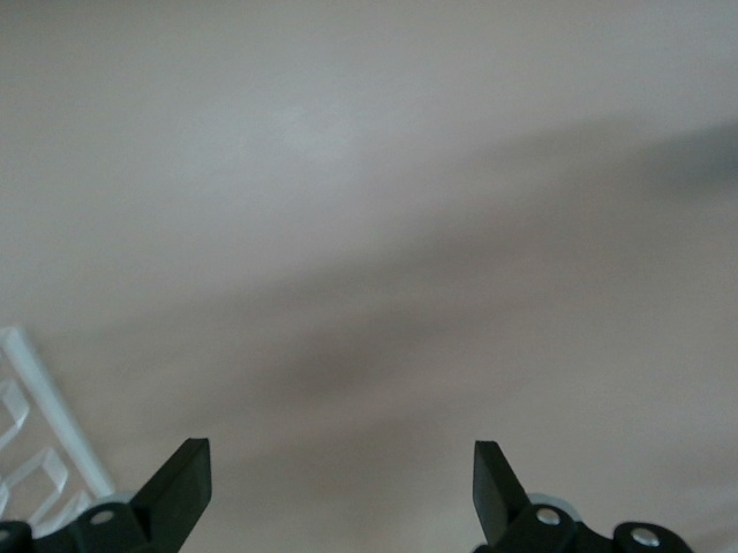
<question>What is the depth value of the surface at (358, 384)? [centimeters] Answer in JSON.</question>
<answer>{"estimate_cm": 54.0}</answer>
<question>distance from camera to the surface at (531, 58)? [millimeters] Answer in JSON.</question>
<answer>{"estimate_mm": 487}</answer>
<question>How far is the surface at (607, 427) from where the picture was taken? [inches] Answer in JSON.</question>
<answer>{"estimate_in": 23.4}</answer>
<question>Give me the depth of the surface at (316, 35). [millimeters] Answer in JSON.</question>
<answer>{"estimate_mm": 457}</answer>
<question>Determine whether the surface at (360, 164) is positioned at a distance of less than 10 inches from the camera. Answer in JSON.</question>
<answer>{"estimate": false}</answer>
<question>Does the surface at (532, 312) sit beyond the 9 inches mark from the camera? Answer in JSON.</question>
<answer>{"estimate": true}</answer>
